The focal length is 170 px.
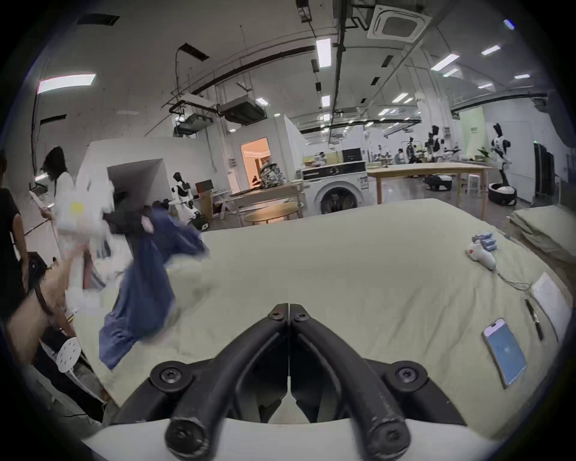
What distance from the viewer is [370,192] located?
142.6 centimetres

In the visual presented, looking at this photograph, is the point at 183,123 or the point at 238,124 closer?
the point at 183,123

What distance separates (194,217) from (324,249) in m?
3.872

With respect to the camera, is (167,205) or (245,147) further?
(245,147)

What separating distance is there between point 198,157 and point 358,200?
6.088m

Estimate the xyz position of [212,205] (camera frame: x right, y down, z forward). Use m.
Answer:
(-2.457, -0.826, 5.200)

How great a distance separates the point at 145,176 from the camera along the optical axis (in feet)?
13.989

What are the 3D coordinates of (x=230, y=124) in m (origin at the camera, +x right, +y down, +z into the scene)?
(-2.335, -4.334, 5.821)

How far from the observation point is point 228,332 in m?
0.338

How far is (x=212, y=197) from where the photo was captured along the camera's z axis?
5.228 m

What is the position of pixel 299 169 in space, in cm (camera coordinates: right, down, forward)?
(46.4, -246.8, 654.8)

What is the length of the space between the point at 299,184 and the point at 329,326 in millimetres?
1371

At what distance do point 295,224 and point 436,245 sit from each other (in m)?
0.724

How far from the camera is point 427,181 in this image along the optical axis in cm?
302.7

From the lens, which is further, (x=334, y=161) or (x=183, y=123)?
(x=334, y=161)

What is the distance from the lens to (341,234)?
0.712m

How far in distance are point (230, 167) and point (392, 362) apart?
6.866m

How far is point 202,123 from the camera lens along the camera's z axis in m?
4.799

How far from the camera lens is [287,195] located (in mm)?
1692

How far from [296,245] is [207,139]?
6.777 meters

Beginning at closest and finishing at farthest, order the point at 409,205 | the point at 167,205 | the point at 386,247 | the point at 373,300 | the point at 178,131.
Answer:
the point at 373,300 → the point at 386,247 → the point at 409,205 → the point at 167,205 → the point at 178,131

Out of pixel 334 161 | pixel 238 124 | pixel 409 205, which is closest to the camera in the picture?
pixel 409 205

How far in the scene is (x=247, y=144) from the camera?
617.8 centimetres
